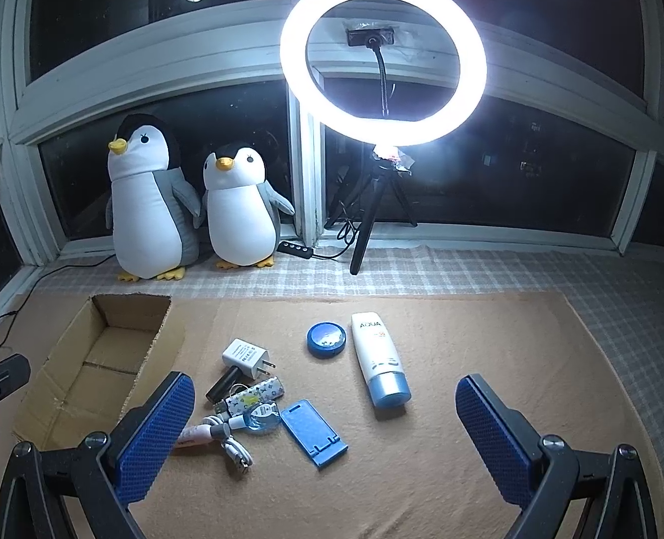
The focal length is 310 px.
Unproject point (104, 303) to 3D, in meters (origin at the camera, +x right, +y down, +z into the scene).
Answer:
(-0.344, 0.047, 0.375)

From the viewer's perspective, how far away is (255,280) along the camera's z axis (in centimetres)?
50.6

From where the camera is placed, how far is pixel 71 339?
0.313m

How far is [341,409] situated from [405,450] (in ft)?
0.274

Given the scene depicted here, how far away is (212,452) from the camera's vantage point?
261 millimetres

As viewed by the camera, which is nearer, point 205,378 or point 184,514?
point 184,514

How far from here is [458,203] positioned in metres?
0.607

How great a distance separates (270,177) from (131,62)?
356 millimetres

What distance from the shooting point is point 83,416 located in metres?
0.261

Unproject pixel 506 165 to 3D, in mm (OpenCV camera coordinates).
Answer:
(365, -223, 552)

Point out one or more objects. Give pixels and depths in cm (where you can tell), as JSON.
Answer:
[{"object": "coiled white cable", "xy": [235, 446]}, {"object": "black cylinder", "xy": [218, 387], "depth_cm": 31.5}, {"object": "tan mat", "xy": [440, 455], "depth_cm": 26.1}, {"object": "patterned stick", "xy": [255, 392], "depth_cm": 31.2}]

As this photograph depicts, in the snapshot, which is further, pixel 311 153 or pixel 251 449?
pixel 311 153

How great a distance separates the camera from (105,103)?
395 millimetres

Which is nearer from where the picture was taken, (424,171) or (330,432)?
(330,432)

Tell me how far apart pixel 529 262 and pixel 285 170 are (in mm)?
530

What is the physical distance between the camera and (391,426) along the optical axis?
293 millimetres

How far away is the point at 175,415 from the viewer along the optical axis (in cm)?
8.7

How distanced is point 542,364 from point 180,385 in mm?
437
